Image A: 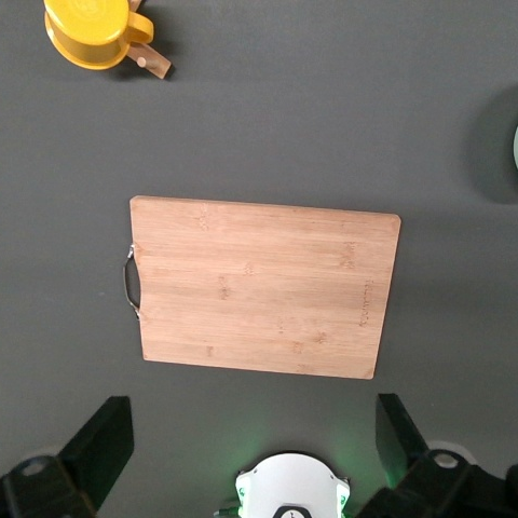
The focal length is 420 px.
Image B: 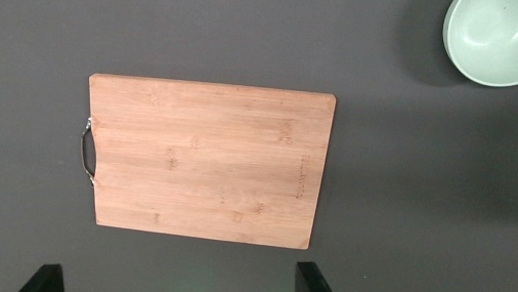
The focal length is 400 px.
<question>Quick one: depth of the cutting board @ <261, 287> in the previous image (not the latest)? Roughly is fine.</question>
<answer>21 inches.</answer>
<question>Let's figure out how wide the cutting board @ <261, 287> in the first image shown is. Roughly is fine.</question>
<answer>13 inches.</answer>
